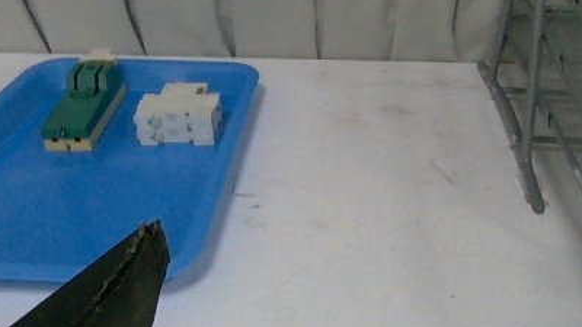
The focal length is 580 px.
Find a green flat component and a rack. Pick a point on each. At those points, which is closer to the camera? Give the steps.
Green flat component: at (83, 108), depth ≈ 58.9 cm
Rack: at (537, 42), depth ≈ 52.1 cm
Comparison: 52.1 < 58.9
Answer: rack
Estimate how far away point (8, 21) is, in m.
0.726
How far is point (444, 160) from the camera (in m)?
0.570
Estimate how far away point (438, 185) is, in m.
0.536
